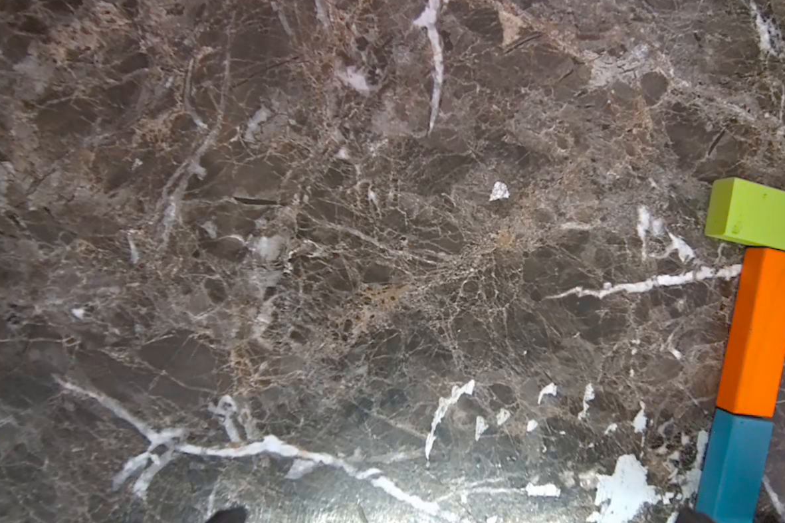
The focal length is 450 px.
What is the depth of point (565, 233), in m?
0.234
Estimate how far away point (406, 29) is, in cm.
20.5
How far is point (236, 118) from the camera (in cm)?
19.1
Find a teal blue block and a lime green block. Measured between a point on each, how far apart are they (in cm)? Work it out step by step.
Teal blue block: at (735, 470), depth ~ 25.6 cm
Lime green block: at (762, 226), depth ~ 24.7 cm
Gap in the image plane ~ 13.1 cm
Depth gap = 25.6 - 24.7 = 0.9 cm
Total distance = sqrt(gap in the image plane**2 + depth gap**2) = sqrt(13.1**2 + 0.9**2) = 13.1 cm
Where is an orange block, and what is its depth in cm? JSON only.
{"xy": [760, 333], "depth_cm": 25.3}
